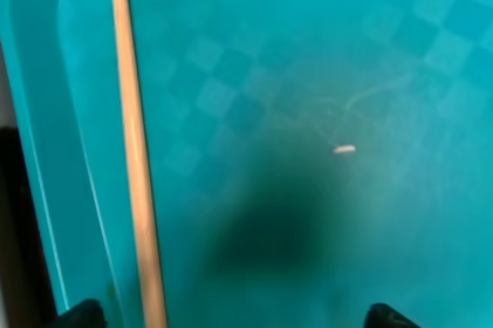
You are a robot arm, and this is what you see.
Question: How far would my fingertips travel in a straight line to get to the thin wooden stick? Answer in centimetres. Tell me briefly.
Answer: 6.6 cm, roughly.

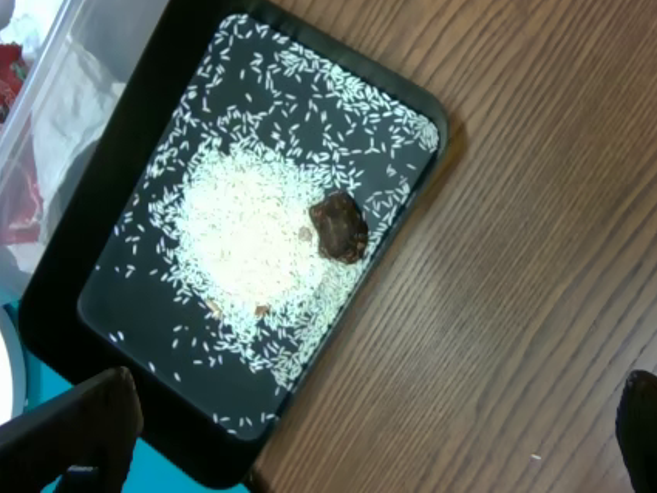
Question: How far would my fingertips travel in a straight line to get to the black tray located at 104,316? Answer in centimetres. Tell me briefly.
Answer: 33.1 cm, roughly.

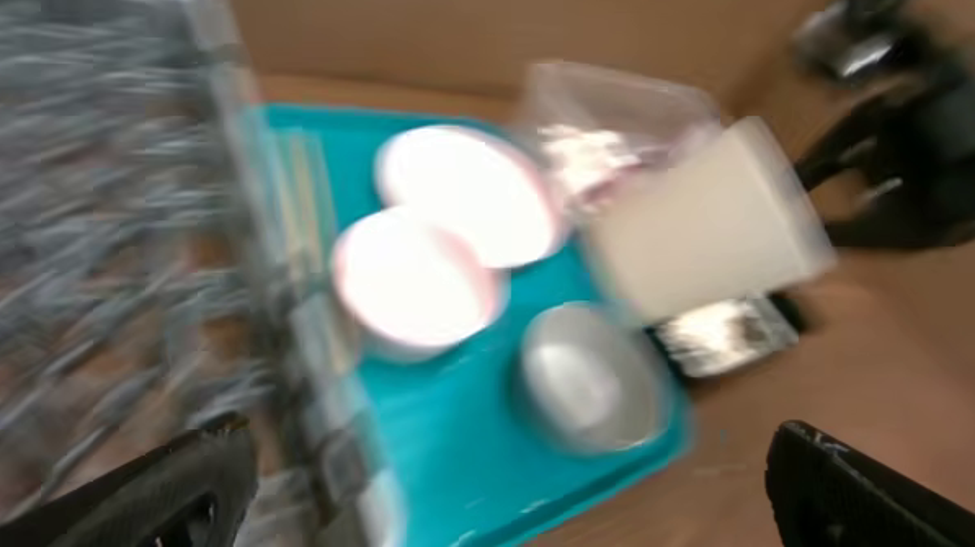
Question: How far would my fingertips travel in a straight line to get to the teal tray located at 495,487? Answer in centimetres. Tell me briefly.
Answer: 28.5 cm, roughly.

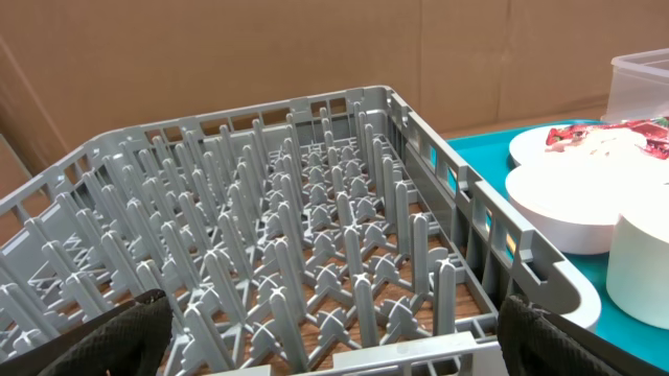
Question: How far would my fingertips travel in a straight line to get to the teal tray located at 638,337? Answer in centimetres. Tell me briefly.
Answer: 27.5 cm, roughly.

